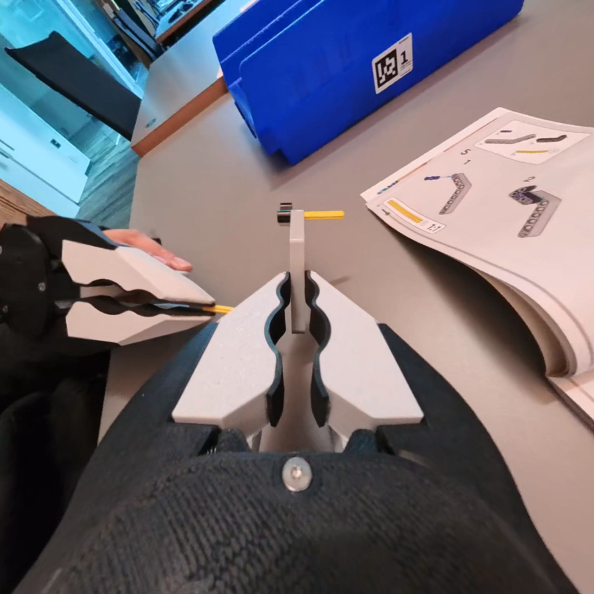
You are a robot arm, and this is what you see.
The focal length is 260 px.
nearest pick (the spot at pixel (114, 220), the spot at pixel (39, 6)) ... the spot at pixel (114, 220)
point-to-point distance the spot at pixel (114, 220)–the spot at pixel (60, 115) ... 2893 millimeters
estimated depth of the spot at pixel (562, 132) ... 166 millimeters
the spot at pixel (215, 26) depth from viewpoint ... 964 millimeters
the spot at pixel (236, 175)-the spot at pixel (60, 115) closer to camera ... the spot at pixel (236, 175)
